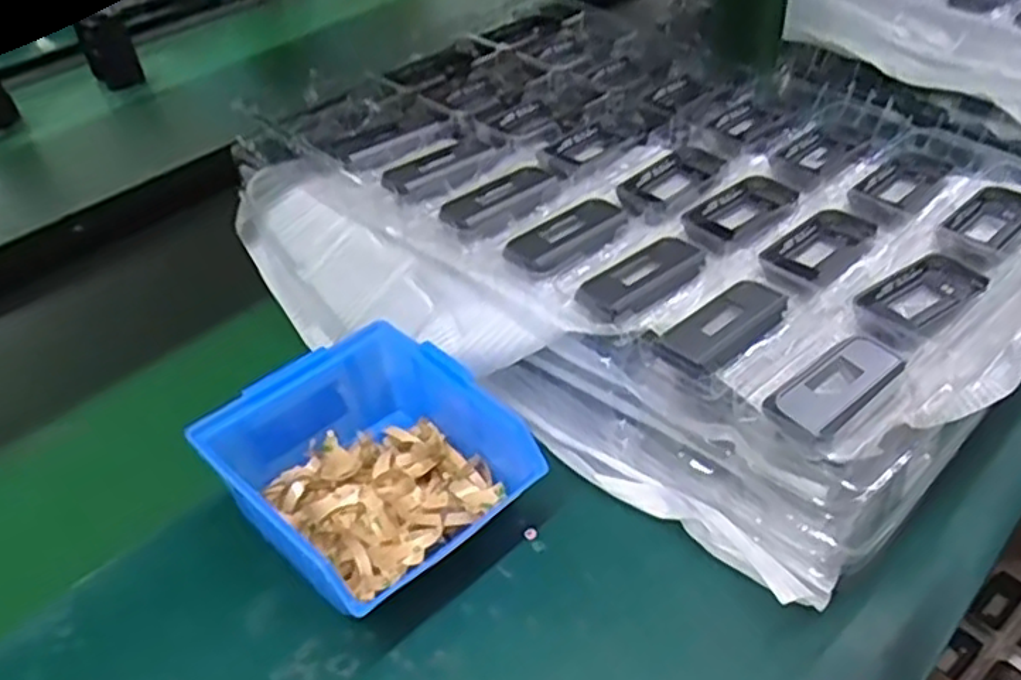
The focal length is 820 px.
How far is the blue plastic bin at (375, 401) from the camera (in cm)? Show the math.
Edge pixels: (263, 536), (473, 376)
True size ≈ 13.7 cm
Apparent size = √((473 − 263)² + (536 − 376)²) = 264 px
Depth = focal length × true size / apparent size = 820 × 13.7 / 264 = 42.6 cm
